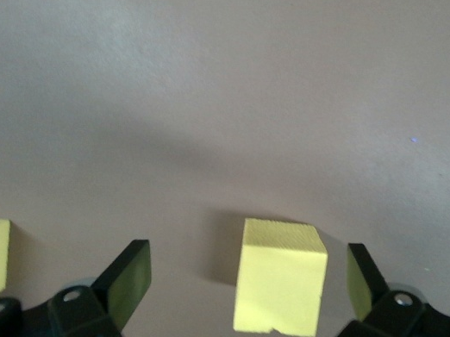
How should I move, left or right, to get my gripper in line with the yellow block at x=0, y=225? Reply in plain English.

To bring the tool in line with the yellow block at x=0, y=225, nudge it left.

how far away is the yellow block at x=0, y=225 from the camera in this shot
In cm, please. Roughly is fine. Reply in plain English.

The yellow block at x=0, y=225 lies at roughly 27 cm from the camera.

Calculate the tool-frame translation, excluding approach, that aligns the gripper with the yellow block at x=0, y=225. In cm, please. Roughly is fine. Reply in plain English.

Aligning the claw with the yellow block at x=0, y=225 in the end effector's frame takes 21 cm to the left and 2 cm down.

